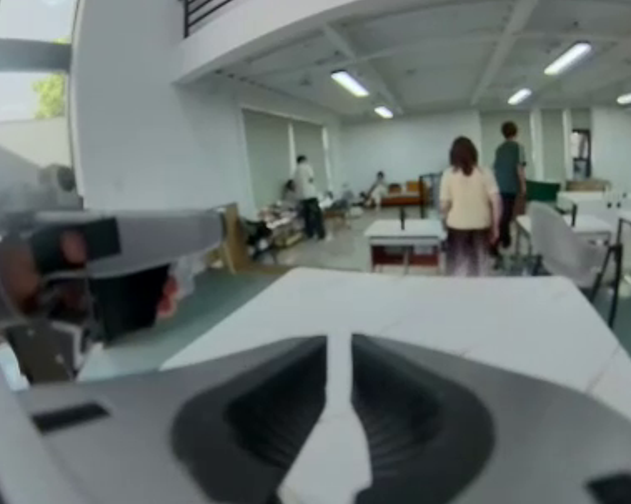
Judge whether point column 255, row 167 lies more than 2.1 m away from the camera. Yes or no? Yes.
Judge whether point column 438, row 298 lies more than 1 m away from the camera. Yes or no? No.
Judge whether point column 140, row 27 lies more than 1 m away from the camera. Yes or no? Yes.
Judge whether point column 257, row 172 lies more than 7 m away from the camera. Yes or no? No.
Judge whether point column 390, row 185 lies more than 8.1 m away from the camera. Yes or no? No.
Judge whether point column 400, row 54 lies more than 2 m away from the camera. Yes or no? Yes.
